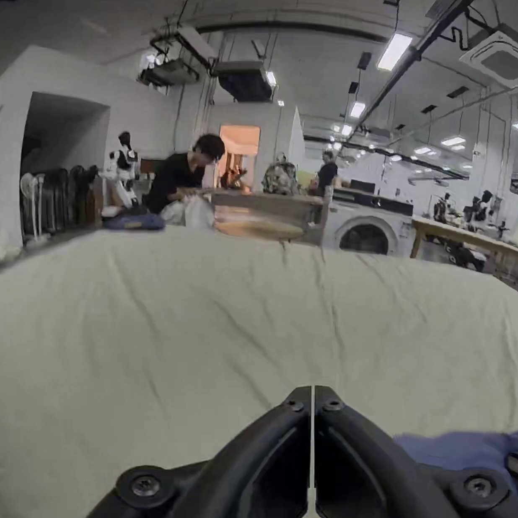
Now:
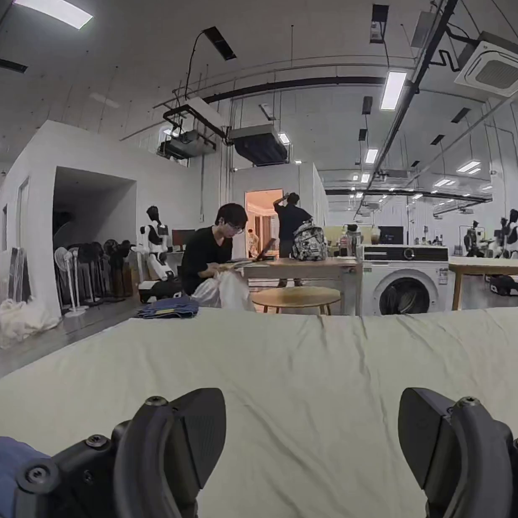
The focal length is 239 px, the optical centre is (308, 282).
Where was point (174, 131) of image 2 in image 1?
[158, 58]
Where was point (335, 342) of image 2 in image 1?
[294, 262]
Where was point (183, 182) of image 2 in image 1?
[159, 110]
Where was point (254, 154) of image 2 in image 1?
[237, 88]
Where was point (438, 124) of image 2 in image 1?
[432, 95]
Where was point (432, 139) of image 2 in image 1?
[423, 107]
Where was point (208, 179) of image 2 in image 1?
[185, 109]
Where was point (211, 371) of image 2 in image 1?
[177, 276]
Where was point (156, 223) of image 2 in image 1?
[127, 148]
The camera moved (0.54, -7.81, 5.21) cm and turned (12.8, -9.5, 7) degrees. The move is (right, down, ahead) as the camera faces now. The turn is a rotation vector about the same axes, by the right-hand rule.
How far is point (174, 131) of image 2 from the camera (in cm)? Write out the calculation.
Same point in image 1: (158, 58)
Lens distortion: too large to triangulate
Depth by eye ~ 437.4 cm
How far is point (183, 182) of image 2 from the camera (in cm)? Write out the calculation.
Same point in image 1: (159, 110)
Lens distortion: too large to triangulate
Depth by eye ~ 528.9 cm
